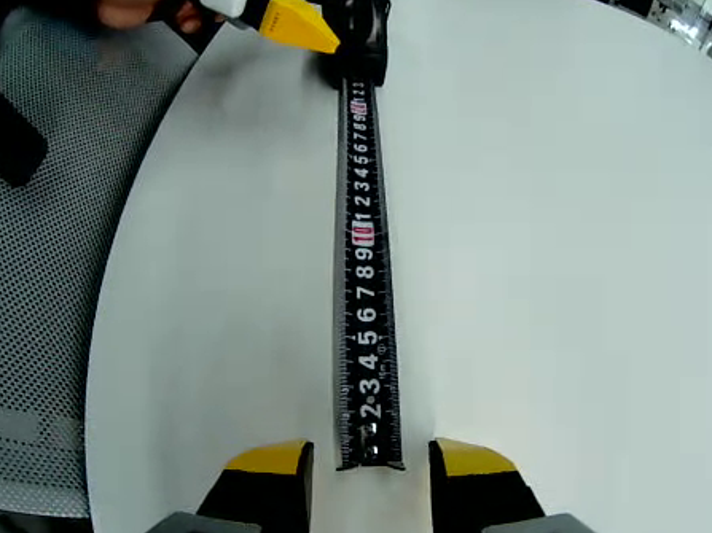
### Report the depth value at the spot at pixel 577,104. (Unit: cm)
21.5 cm

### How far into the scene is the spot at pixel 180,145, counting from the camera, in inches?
8.8 in

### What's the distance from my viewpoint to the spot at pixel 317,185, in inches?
7.4 in

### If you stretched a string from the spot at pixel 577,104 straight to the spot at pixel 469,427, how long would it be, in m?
0.263 m

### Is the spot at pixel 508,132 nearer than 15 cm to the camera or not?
no

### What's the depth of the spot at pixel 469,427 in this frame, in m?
0.128 m

